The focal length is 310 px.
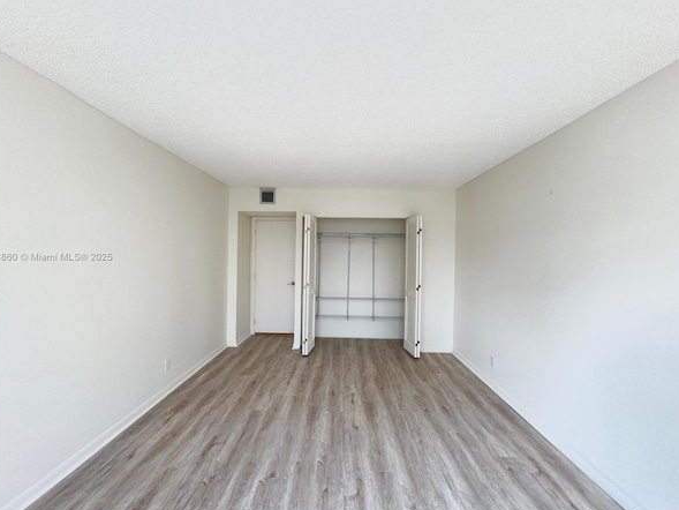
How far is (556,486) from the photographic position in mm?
1974

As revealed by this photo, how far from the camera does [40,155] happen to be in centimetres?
177

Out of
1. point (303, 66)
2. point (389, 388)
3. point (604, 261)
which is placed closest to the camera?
point (303, 66)

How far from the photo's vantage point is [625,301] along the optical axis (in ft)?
6.17

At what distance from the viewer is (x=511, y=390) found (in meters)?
3.05

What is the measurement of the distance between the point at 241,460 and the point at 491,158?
3471mm

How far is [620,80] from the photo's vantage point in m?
1.80

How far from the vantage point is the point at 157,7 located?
1.27 metres

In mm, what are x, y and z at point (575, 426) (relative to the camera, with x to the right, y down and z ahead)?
(1658, 1205, 2220)

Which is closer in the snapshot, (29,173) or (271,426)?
(29,173)

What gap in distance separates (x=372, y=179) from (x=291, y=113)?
203 cm

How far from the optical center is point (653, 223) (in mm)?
1728

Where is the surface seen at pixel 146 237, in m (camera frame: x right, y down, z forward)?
(-1.73, -0.16, 2.75)

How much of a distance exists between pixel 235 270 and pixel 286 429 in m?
2.69

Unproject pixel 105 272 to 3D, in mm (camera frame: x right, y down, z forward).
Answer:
(-1747, 133, 2281)

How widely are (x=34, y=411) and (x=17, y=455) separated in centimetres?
21

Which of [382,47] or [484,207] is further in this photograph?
[484,207]

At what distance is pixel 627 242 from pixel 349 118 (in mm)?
1919

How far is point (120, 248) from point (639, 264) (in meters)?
3.50

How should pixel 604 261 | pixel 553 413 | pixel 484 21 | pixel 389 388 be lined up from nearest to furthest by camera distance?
pixel 484 21 → pixel 604 261 → pixel 553 413 → pixel 389 388

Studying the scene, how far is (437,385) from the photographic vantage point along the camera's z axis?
3.48 m

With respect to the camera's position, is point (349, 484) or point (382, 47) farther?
point (349, 484)

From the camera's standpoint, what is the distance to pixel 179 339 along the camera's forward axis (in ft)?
10.8
